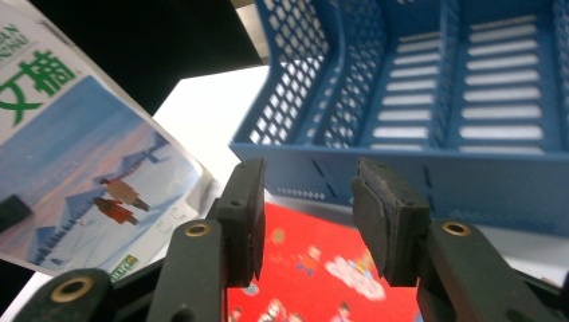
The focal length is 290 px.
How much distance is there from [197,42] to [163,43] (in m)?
0.184

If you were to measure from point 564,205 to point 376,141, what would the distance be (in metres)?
0.160

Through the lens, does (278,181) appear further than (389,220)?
Yes

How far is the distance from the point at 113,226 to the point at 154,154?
8.7cm

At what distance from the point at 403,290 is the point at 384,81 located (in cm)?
26.0

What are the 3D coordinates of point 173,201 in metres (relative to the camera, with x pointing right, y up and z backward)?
(-0.128, -0.046, -0.337)

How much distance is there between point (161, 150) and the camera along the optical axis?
313 mm

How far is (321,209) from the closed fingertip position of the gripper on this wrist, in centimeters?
18.3

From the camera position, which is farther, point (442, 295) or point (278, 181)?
point (278, 181)

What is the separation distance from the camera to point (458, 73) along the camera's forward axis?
0.316 meters

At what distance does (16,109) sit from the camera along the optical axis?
0.778 ft

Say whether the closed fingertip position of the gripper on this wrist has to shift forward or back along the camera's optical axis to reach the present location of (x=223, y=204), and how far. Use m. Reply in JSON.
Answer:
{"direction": "back", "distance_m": 0.041}

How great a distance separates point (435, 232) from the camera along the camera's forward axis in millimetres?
67

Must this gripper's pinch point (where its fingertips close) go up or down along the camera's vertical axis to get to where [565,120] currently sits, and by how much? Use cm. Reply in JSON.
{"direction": "up", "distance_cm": 3.9}

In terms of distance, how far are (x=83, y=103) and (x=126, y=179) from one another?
0.271 feet

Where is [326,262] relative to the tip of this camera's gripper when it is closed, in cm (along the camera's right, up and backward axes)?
(2.1, -6.4, -9.3)

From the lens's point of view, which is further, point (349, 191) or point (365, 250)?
point (349, 191)

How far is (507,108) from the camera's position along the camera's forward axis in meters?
0.267

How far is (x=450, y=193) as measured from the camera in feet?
0.654

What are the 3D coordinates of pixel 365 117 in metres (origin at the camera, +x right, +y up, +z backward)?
(0.091, 0.050, -0.327)

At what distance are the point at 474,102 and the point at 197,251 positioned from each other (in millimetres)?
314

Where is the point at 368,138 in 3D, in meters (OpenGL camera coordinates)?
(0.090, 0.025, -0.314)

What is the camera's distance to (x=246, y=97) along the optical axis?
0.482 metres

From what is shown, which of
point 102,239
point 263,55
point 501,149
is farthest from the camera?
point 263,55

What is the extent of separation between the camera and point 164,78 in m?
1.475

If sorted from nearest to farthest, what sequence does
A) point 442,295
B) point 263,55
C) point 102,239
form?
point 442,295 < point 102,239 < point 263,55

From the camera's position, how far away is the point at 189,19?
4.764ft
